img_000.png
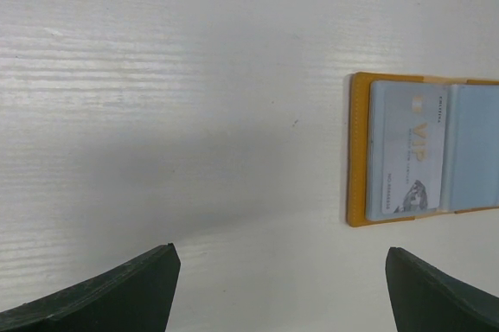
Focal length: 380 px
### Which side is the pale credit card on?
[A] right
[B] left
A

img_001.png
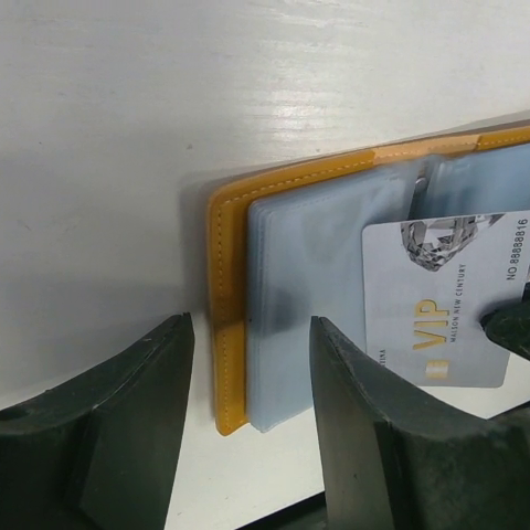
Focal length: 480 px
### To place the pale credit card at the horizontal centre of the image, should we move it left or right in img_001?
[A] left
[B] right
A

